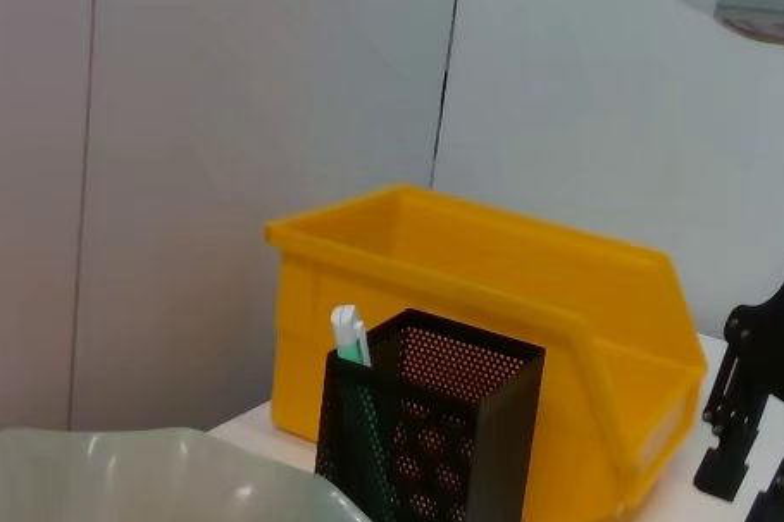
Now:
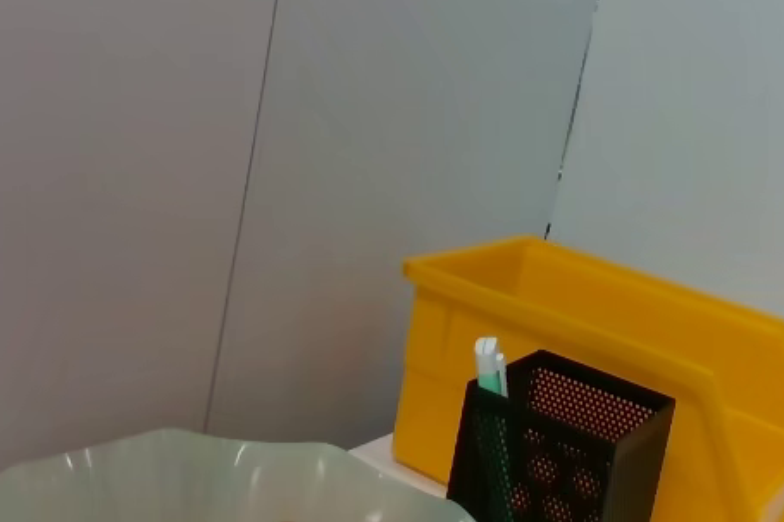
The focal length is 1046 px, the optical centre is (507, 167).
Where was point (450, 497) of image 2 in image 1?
[318, 471]
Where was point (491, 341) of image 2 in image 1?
[349, 310]
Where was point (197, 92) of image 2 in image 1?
[14, 64]
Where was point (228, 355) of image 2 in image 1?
[85, 338]
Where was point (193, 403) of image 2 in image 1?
[52, 391]
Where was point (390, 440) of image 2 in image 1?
[268, 407]
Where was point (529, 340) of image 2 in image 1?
[399, 298]
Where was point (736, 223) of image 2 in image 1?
[618, 152]
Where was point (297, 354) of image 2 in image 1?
[165, 327]
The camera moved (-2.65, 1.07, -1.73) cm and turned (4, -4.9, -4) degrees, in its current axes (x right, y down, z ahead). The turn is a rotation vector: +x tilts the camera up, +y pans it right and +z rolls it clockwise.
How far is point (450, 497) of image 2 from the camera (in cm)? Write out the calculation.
Same point in image 1: (318, 471)
Lens distortion: small
With the camera's turn undone = (318, 471) rotated by (-4, 4.9, 4) degrees = (383, 536)
Shift in x = 383 - 450 = -67 px
Pixels from centre = 383 - 507 = -124 px
Depth = (focal length * move right - pixels from centre * move ahead) / shift = (1046 * (-2.65) - (-124) * (-1.73)) / (-67) = (-2771.9 - 214.52) / (-67) = -2986.42 / (-67) = 44.6 cm
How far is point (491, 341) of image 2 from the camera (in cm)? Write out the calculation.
Same point in image 1: (349, 310)
Lens distortion: small
With the camera's turn undone = (349, 310) rotated by (-4, 4.9, 4) degrees = (426, 375)
Shift in x = 426 - 491 = -65 px
Pixels from centre = 426 - 507 = -81 px
Depth = (focal length * move right - pixels from centre * move ahead) / shift = (1046 * (-2.65) - (-81) * (-1.73)) / (-65) = (-2771.9 - 140.13) / (-65) = -2912.03 / (-65) = 44.8 cm
